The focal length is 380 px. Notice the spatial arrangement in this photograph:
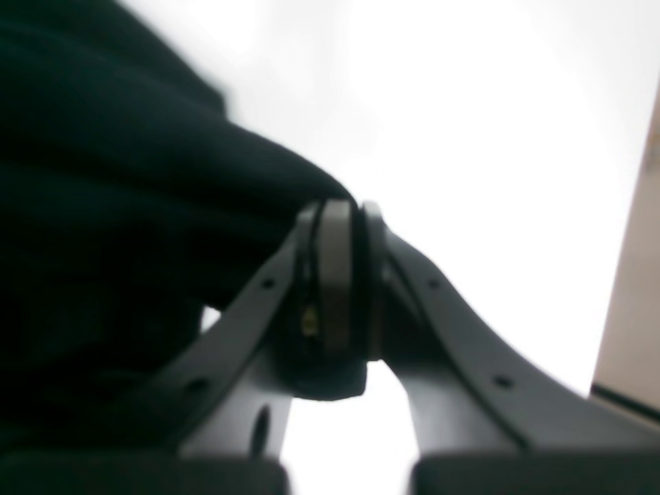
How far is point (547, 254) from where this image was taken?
14.59 inches

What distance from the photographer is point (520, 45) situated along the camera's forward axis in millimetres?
331

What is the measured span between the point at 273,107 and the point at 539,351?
1.144 ft

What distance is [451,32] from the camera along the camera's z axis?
30.0cm

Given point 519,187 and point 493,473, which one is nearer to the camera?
point 493,473

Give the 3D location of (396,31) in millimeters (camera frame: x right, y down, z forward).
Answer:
(50, -162, 280)

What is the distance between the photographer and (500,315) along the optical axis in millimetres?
351

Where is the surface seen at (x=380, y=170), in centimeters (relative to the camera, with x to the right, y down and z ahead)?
(3.9, -5.9, 28.4)

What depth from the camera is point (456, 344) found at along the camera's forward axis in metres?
0.07

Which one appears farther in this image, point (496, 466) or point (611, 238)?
point (611, 238)

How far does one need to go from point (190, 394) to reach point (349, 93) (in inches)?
9.95

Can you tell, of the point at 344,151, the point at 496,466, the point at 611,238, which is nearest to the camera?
the point at 496,466

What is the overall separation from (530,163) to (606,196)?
5.06 inches

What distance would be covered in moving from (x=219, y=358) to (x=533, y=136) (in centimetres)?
37.4

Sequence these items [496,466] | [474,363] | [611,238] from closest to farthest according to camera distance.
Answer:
1. [496,466]
2. [474,363]
3. [611,238]

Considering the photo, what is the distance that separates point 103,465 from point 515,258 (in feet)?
1.22

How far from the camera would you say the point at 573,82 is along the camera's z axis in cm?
36.4

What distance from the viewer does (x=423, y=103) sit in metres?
0.30

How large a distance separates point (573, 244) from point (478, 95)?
0.20 metres

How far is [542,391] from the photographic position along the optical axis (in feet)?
0.18

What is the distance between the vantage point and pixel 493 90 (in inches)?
12.72

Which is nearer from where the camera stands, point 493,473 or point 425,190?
point 493,473

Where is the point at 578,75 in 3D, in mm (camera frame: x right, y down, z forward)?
(252, -174, 366)
